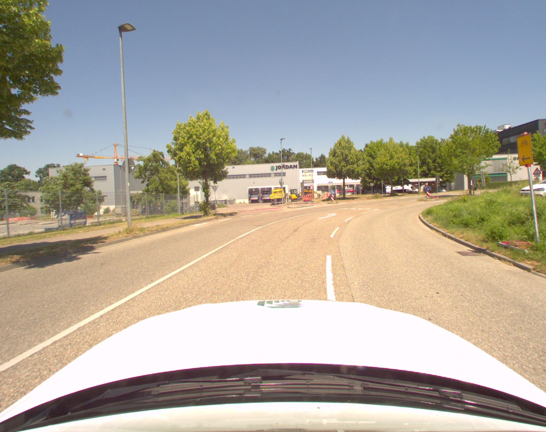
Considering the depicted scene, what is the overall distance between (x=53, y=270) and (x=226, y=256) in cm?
366

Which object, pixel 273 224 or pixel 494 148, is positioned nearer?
pixel 273 224

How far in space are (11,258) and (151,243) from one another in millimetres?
3375

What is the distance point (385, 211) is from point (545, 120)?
8082 centimetres

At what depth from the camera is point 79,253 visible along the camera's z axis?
7961 mm

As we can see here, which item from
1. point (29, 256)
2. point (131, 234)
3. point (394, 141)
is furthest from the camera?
point (394, 141)

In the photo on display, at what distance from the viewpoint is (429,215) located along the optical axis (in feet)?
48.7

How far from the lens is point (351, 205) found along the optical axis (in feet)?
100

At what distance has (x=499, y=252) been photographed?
20.3 feet

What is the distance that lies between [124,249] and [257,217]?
455 inches

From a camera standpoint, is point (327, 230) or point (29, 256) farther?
point (327, 230)

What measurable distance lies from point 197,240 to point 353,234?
18.4 feet

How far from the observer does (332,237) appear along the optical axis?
9.75 meters

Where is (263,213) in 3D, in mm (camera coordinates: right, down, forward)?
(-706, -210, 22683)

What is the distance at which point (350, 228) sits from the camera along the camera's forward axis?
38.9 ft

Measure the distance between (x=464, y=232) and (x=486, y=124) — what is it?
113 ft

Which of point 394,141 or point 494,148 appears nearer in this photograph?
point 494,148

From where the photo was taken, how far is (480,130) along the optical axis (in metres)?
35.0

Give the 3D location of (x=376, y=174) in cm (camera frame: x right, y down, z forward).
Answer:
(1702, -672, 4469)

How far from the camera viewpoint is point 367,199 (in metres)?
39.8

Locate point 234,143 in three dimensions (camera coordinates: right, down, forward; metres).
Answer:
(-3.00, -5.57, 21.14)

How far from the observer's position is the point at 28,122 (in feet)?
24.2

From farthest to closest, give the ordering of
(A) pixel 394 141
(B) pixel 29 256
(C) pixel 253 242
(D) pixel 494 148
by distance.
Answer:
(A) pixel 394 141, (D) pixel 494 148, (C) pixel 253 242, (B) pixel 29 256
